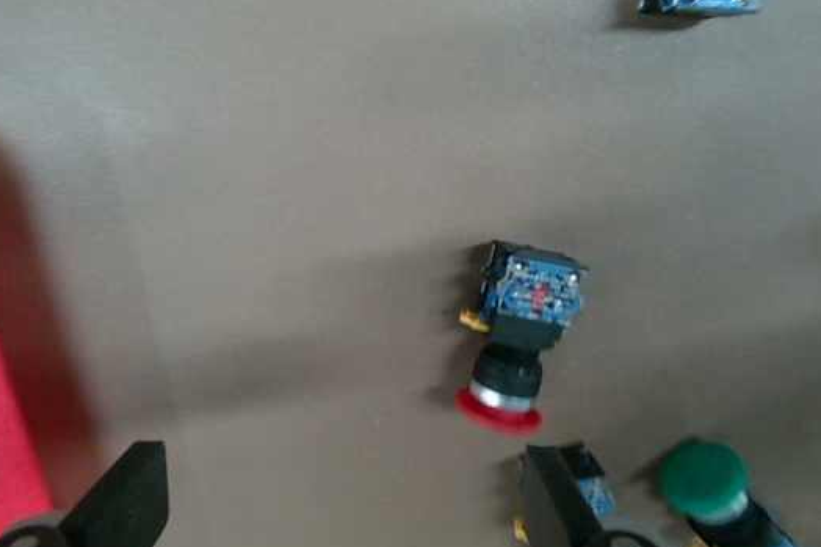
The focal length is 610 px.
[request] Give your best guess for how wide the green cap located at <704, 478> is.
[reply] Roughly 3.8 centimetres
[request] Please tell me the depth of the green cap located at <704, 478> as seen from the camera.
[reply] Roughly 28.0 centimetres
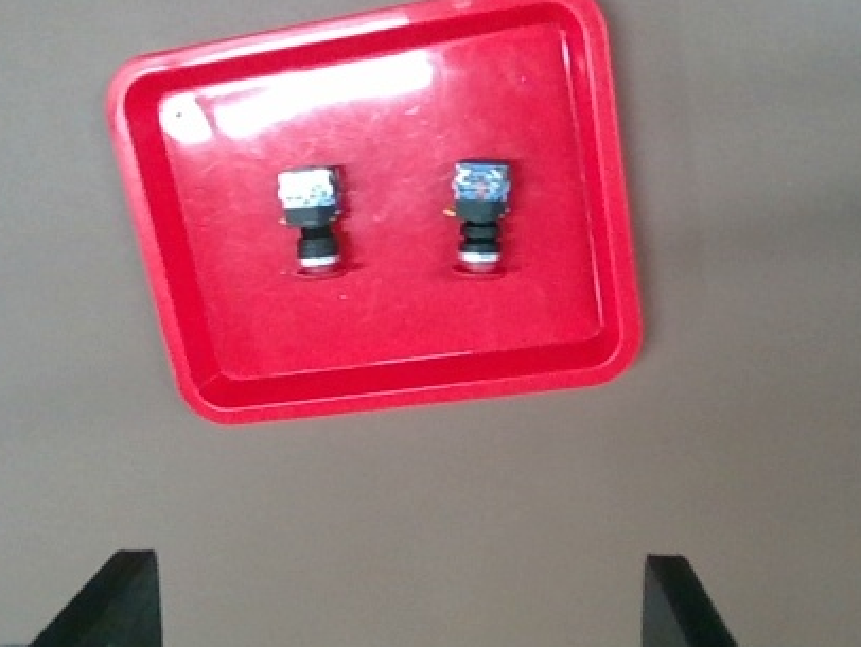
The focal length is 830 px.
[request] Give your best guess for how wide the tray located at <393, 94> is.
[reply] Roughly 33.4 centimetres
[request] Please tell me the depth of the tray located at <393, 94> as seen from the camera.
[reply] Roughly 55.4 centimetres
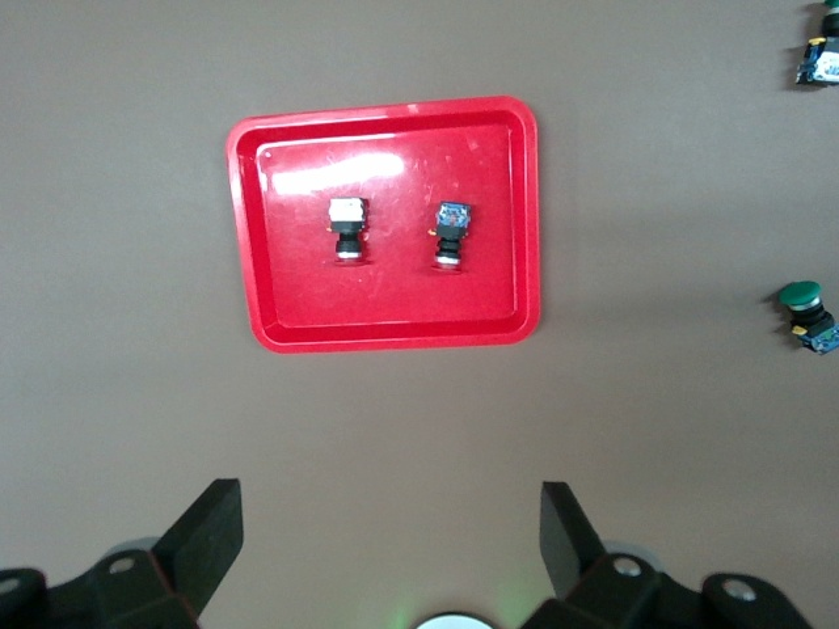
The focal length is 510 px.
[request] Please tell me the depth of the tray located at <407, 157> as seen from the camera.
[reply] Roughly 56.4 centimetres
